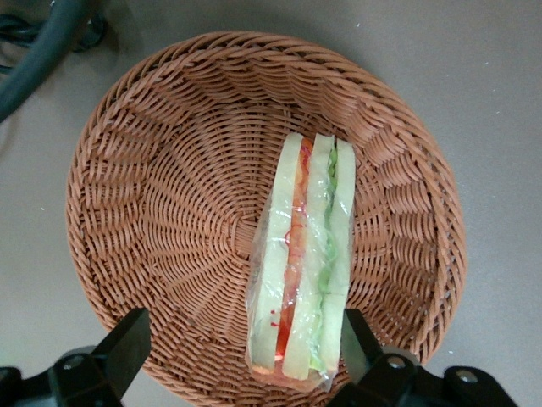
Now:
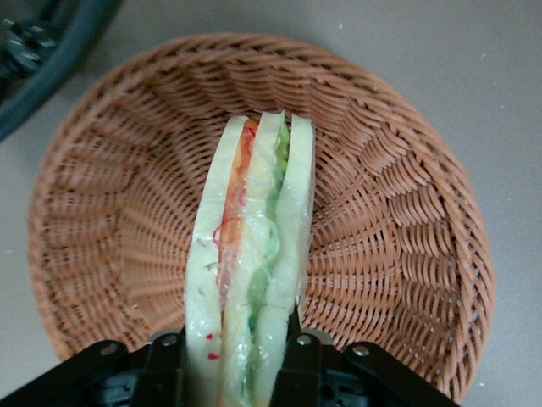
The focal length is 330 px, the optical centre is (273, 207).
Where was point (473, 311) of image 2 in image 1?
[446, 291]
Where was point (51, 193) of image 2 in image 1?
[88, 163]
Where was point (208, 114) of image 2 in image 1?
[231, 99]
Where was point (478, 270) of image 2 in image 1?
[454, 257]
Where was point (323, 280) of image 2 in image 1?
hidden
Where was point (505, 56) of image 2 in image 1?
[505, 66]
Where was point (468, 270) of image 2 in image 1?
[445, 256]
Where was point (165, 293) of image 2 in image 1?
[182, 256]
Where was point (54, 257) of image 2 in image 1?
[88, 218]
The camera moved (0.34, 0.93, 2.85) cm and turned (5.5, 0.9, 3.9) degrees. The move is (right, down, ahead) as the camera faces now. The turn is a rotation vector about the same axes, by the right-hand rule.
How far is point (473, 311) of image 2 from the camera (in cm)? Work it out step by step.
Same point in image 1: (446, 291)
Lens distortion: small
Without the rotation = (446, 291) rotated by (-5.5, -0.9, -3.9) degrees = (451, 313)
Shift in x = 451 - 473 = -22 px
Pixels from centre = 451 - 273 = 178 px
Depth = (focal length × move right - pixels from centre × move ahead) / shift = (330 × 0.34 - 178 × 2.85) / (-22) = (112.2 - 507.3) / (-22) = -395.1 / (-22) = 18.0 cm
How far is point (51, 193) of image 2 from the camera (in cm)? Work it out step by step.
Same point in image 1: (88, 163)
Lens distortion: small
Without the rotation = (88, 163) rotated by (-5.5, -0.9, -3.9) degrees = (81, 208)
Shift in x = 81 - 51 = 30 px
Pixels from centre = 81 - 273 = -192 px
Depth = (focal length × move right - pixels from centre × move ahead) / shift = (330 × 0.34 - (-192) × 2.85) / 30 = (112.2 - (-547.2)) / 30 = 659.4 / 30 = 22.0 cm
